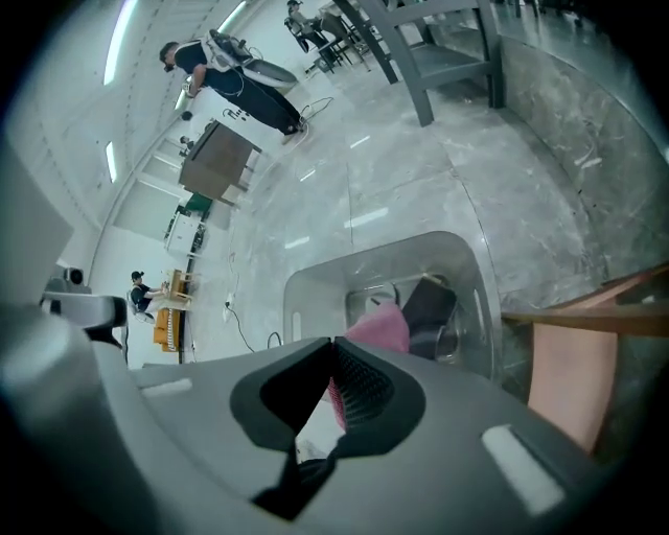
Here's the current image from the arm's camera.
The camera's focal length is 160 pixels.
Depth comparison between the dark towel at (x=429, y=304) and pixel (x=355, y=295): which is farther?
Pixel (x=355, y=295)
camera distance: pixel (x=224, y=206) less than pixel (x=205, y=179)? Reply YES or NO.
NO
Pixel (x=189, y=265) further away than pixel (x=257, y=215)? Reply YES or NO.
YES
